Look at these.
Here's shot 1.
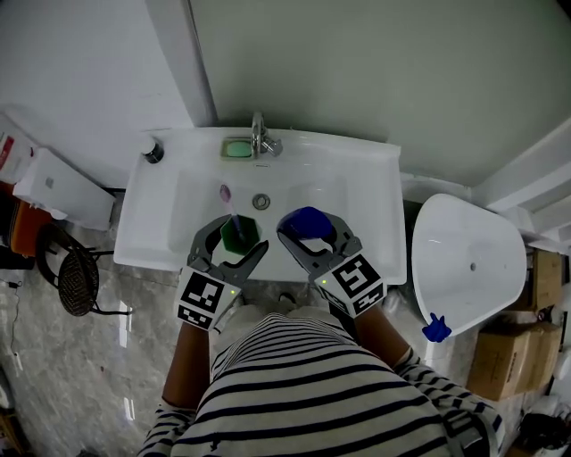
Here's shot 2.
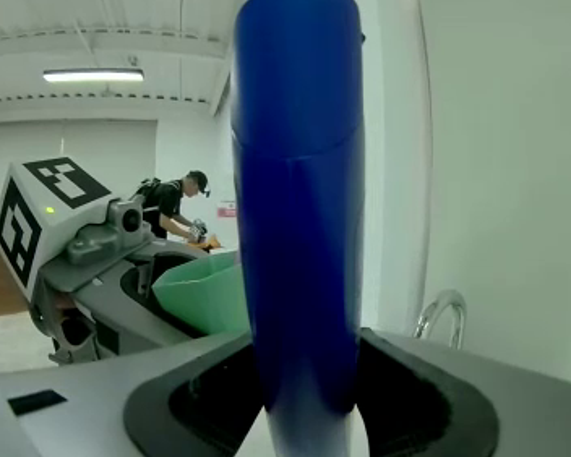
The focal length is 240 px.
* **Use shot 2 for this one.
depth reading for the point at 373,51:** 55 cm
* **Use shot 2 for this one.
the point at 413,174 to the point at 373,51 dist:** 37 cm
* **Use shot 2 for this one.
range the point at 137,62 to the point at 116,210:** 347 cm
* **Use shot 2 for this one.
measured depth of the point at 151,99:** 355 cm
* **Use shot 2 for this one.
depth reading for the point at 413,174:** 61 cm
